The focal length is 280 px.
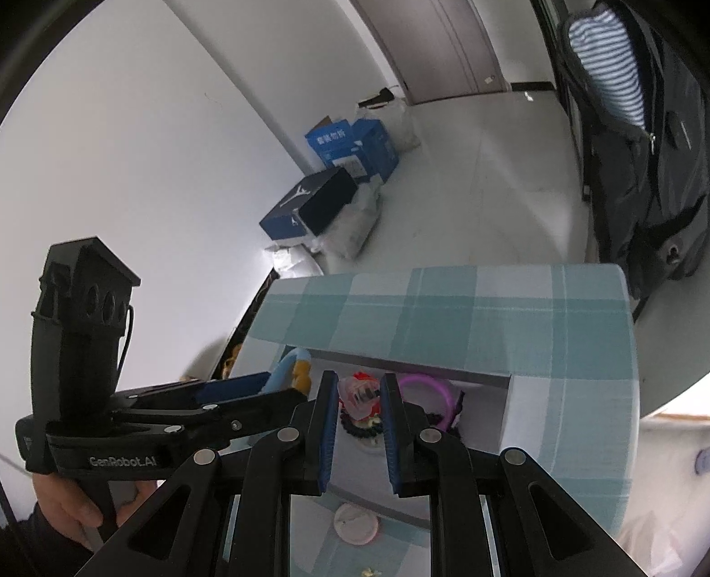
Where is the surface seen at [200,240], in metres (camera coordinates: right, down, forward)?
(-0.566, -0.185, 0.904)

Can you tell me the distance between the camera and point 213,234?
0.94m

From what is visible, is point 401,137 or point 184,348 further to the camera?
point 401,137

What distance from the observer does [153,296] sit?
30.63 inches

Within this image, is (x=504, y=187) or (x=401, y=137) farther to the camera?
(x=401, y=137)

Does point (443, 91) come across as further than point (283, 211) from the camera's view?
Yes

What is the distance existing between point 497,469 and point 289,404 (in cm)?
9.8

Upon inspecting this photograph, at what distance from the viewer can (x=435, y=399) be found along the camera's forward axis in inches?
6.97

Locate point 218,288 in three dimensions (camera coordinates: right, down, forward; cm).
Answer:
(-52.0, -0.7, 97.7)

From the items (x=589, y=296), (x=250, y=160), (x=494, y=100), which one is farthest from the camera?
(x=494, y=100)

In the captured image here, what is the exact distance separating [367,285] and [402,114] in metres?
1.32

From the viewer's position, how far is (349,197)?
1.09 metres

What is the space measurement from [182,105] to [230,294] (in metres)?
0.80

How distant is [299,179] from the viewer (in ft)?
4.05

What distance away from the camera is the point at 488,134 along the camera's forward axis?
1.19m

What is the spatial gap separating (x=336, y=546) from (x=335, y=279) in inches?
11.57

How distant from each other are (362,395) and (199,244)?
98.0cm

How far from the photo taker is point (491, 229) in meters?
0.83

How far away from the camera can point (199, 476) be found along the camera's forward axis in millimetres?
52

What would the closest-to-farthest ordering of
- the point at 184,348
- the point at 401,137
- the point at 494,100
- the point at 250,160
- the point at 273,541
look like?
1. the point at 273,541
2. the point at 184,348
3. the point at 250,160
4. the point at 401,137
5. the point at 494,100

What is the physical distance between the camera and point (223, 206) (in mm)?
963

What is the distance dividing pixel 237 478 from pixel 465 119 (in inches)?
74.36

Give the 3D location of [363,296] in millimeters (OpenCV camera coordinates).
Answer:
(9, 9, 306)
